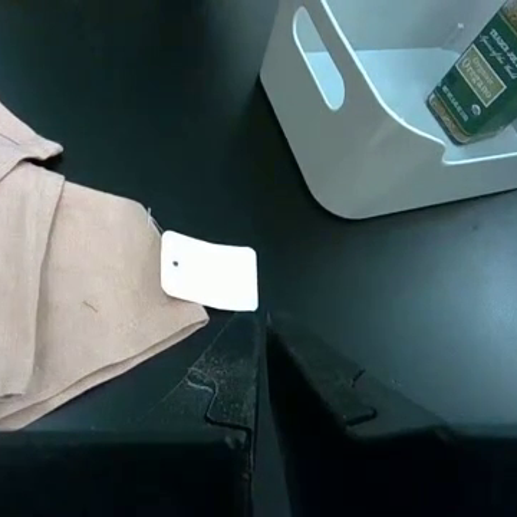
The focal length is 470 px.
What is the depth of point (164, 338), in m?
0.203
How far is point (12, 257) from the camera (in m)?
0.194
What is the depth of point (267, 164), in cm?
26.6
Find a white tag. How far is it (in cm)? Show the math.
Location: (207, 270)
Edges: (161, 263), (256, 283)
Span in the image = sqrt((256 - 161)^2 + (283 - 263)^2) = 97 px
Actual span: about 4.8 cm
Depth = focal length * actual span / span in the image = 470 * 4.8 / 97 = 23.3 cm
